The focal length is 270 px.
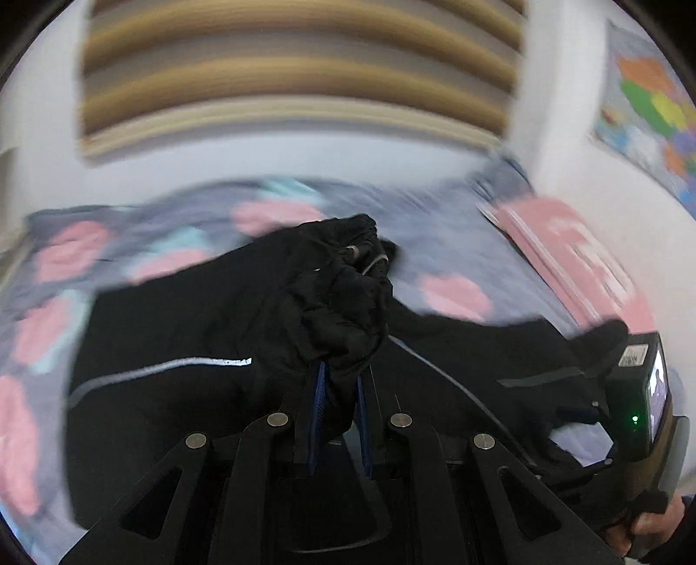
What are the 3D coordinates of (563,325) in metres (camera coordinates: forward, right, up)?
(0.477, 0.525, -0.074)

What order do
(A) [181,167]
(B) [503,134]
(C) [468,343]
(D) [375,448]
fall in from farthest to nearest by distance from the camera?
(B) [503,134] → (A) [181,167] → (C) [468,343] → (D) [375,448]

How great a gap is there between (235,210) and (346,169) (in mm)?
348

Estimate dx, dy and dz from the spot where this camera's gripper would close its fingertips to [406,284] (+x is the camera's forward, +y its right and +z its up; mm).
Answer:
(392, 127, 55)

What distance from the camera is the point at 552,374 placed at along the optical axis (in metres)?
0.34

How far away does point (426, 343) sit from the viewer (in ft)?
1.30

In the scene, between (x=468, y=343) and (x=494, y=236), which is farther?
(x=494, y=236)

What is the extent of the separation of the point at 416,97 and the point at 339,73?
233 millimetres

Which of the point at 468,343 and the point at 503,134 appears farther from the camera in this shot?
the point at 503,134

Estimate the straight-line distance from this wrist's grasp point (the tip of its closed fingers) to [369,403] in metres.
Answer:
0.05

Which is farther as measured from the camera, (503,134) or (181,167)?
(503,134)

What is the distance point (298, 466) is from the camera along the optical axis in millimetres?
62

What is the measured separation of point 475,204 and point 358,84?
523 millimetres

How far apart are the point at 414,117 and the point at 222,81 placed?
530mm

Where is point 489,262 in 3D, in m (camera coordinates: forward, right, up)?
(0.611, 0.374, 0.082)

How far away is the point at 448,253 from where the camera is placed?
61.5 centimetres

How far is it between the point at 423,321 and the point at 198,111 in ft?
2.26

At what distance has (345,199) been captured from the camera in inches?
27.71

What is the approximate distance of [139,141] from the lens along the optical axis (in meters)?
0.48

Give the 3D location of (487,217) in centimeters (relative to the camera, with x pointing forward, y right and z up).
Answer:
(76.0, 47.1, 25.3)

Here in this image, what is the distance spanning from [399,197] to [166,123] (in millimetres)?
683

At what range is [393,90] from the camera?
22.19 inches

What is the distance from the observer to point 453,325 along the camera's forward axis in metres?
0.42

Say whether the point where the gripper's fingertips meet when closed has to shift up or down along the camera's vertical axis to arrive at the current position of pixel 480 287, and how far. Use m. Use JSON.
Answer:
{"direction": "up", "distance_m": 0.050}

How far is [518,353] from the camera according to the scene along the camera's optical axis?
15.32 inches

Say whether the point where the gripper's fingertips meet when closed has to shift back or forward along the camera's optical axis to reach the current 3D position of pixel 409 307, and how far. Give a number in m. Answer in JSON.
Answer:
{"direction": "forward", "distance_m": 0.346}

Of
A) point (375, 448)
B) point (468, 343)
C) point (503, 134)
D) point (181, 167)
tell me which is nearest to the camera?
point (375, 448)
